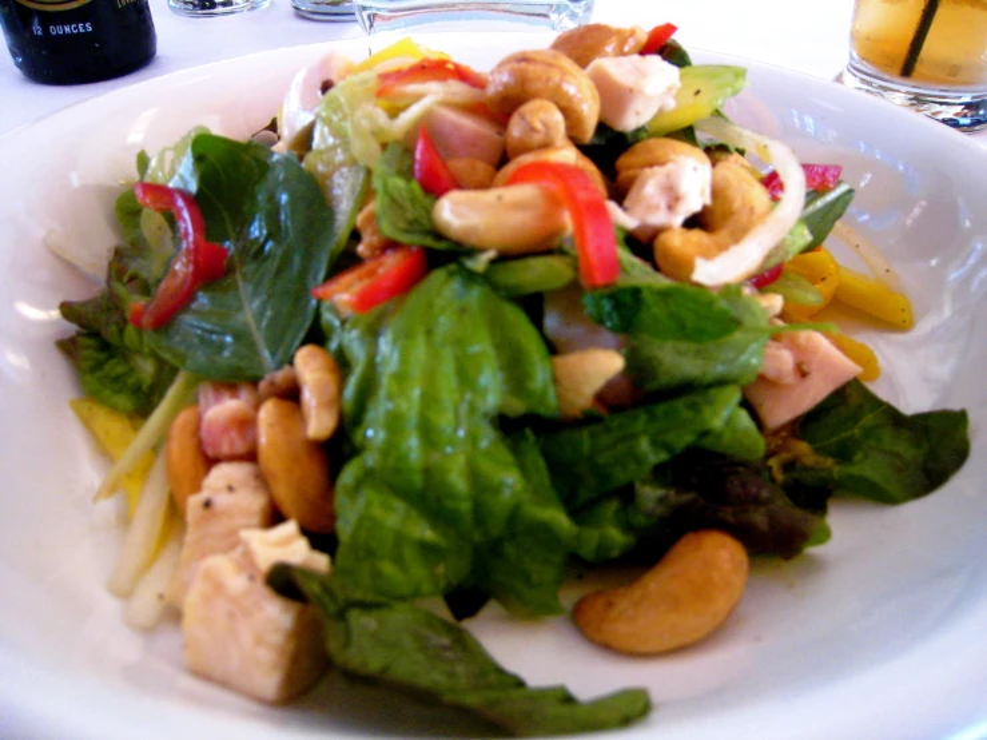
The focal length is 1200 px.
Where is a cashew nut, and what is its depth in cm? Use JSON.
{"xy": [669, 597], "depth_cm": 16.6}
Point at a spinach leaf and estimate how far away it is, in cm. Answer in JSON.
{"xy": [445, 664], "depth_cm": 15.3}
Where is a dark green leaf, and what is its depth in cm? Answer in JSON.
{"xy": [255, 263], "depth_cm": 20.8}
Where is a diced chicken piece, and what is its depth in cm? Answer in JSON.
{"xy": [254, 619], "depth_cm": 15.8}
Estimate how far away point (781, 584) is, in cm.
17.9
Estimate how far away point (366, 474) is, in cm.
16.8
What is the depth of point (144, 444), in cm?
19.5
